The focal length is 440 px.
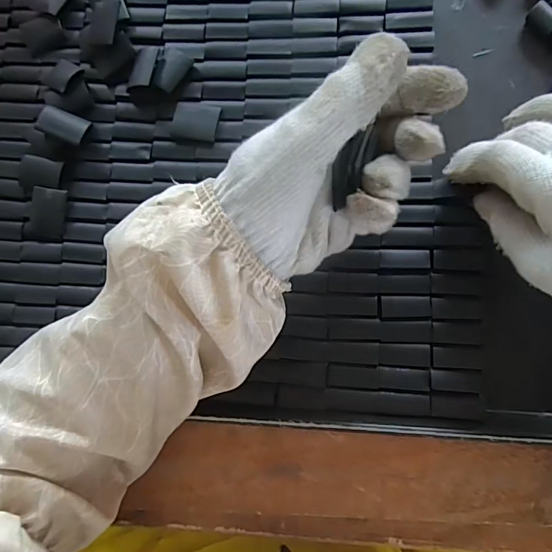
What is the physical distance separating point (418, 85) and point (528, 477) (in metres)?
0.24

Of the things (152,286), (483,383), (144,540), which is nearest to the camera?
(152,286)

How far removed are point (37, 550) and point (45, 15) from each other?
1.169ft

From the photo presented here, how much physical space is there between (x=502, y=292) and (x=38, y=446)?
0.28 meters

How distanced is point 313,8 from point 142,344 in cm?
25.9

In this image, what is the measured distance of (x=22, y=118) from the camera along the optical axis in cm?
32.4

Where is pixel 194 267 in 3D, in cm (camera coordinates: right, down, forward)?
(-3.7, -0.4, 20.1)

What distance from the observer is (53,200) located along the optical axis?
0.31m

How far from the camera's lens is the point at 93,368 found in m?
0.23

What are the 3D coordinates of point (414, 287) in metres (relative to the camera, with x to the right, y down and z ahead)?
(0.088, 0.007, 0.278)

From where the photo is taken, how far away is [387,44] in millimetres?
184

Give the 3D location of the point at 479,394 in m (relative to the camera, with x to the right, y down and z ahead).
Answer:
(0.125, 0.073, 0.269)

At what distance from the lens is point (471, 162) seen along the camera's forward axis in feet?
0.81

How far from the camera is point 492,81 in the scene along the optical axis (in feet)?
1.00

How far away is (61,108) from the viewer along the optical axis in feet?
1.02

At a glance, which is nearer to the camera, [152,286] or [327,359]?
[152,286]

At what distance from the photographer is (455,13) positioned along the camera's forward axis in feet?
1.03

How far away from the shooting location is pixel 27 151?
315 millimetres

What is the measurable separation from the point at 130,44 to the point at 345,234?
0.717ft

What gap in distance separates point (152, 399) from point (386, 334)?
0.15m

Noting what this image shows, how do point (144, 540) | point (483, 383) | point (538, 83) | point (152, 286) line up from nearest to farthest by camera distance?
1. point (152, 286)
2. point (483, 383)
3. point (538, 83)
4. point (144, 540)

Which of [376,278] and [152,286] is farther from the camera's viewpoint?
[376,278]

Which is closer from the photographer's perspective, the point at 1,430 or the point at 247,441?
the point at 1,430
